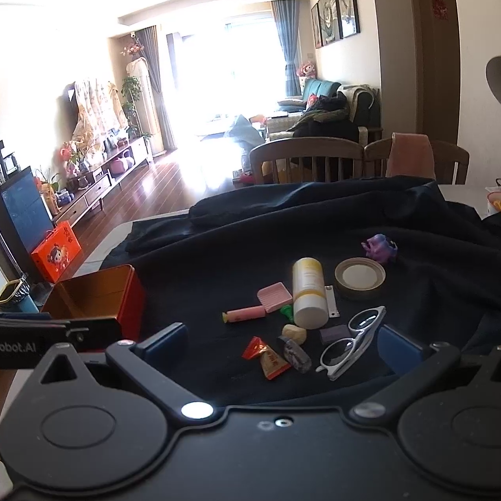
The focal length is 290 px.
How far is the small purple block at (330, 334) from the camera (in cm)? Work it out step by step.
Physical size ≈ 3.7 cm
Opposite edges: (320, 338), (348, 329)
Apparent size = sqrt((348 - 320)^2 + (338 - 329)^2) = 29 px
Depth = focal length * physical size / apparent size = 290 * 3.7 / 29 = 37.0 cm
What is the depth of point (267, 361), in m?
0.325
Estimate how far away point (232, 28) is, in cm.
351.7
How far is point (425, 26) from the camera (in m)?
1.464
